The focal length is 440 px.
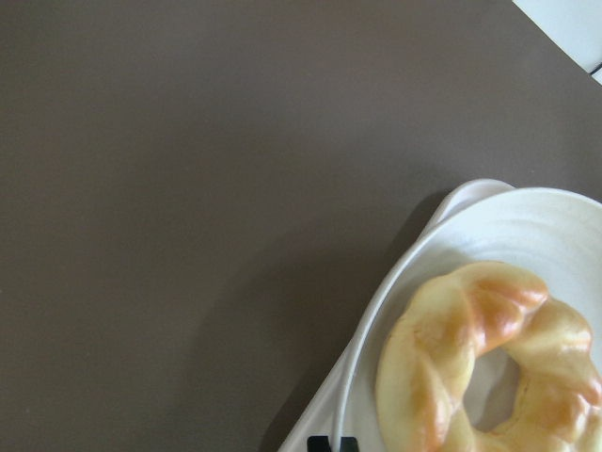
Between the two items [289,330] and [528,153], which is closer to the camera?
[289,330]

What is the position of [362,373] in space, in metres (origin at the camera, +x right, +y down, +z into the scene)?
(0.026, 0.061, 0.186)

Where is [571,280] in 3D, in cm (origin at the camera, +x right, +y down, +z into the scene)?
(13.4, 2.6, 21.7)

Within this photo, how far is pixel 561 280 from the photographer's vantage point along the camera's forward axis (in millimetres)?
216

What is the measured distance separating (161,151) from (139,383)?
11.9 centimetres

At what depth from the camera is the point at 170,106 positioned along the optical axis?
0.778 ft

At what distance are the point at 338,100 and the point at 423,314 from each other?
0.147 metres

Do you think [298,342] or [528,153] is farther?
[528,153]

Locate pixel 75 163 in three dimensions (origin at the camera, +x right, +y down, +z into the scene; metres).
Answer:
(-0.114, -0.033, 0.221)

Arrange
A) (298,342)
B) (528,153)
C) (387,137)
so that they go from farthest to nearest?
1. (528,153)
2. (387,137)
3. (298,342)

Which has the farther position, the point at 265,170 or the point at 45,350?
the point at 265,170

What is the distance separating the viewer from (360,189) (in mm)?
262

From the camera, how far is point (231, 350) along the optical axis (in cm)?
23.0

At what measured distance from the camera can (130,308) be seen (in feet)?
0.720

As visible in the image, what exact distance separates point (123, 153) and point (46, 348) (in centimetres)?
10.2

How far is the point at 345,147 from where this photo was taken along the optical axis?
0.262 metres

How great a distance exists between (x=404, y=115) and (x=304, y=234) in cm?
10.2

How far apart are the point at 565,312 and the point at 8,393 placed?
252 mm

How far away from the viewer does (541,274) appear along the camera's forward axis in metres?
0.213

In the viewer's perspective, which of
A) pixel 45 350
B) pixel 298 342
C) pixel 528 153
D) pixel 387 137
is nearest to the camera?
pixel 45 350

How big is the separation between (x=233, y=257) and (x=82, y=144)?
0.096m

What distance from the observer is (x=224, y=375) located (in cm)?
22.7

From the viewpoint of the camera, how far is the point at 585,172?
310mm
